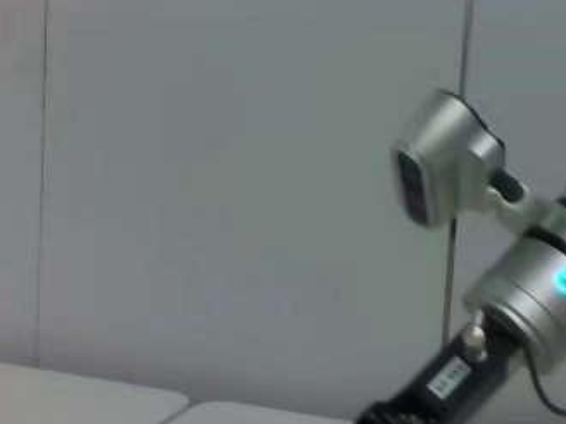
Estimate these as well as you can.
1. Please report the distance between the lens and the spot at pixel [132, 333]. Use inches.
Roughly 36.4 in.
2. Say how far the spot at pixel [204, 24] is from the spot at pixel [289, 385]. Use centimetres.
I get 31.0 cm.
